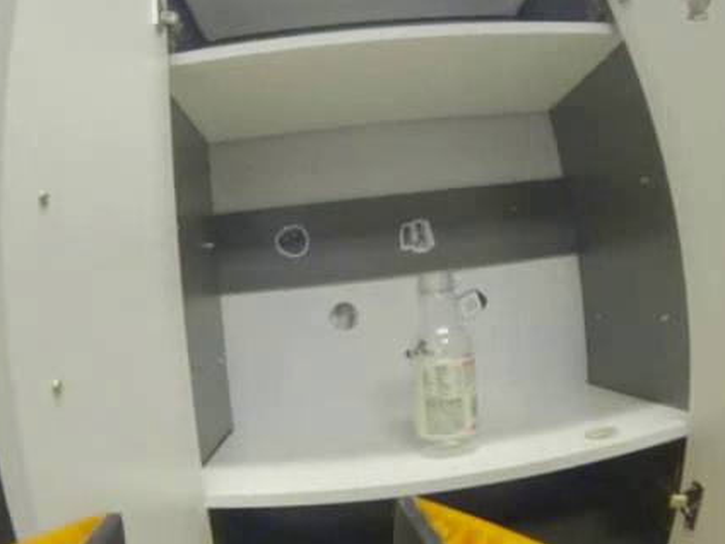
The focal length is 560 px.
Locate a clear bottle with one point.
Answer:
(445, 378)

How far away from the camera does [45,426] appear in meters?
0.205

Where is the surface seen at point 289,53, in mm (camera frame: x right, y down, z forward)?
(-66, -247, 503)

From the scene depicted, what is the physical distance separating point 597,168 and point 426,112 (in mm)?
253

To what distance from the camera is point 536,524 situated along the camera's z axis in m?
0.660

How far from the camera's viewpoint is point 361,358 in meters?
0.748

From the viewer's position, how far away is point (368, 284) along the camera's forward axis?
2.469 ft

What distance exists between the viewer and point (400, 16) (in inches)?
28.34

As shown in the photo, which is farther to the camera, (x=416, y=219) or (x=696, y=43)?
(x=416, y=219)

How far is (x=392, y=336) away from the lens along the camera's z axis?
753 mm

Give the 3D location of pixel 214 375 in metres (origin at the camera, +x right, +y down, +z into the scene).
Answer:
(-0.172, 0.143, 0.625)

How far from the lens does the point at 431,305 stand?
1.764 feet

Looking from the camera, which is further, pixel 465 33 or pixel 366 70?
pixel 366 70

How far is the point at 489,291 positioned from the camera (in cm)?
76.7

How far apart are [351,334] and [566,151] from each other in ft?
1.407

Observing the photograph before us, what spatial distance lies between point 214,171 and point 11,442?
24.14 inches

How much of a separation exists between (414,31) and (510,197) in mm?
348
